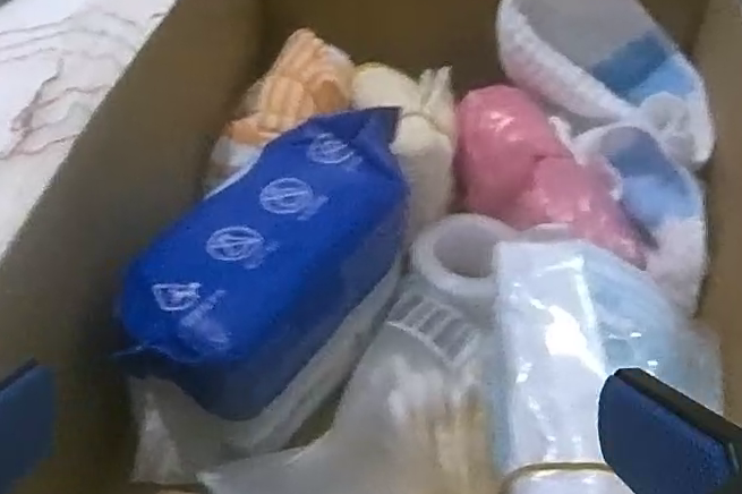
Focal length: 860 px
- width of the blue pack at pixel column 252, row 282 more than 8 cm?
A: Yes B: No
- B
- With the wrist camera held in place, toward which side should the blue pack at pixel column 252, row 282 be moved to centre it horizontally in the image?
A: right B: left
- A
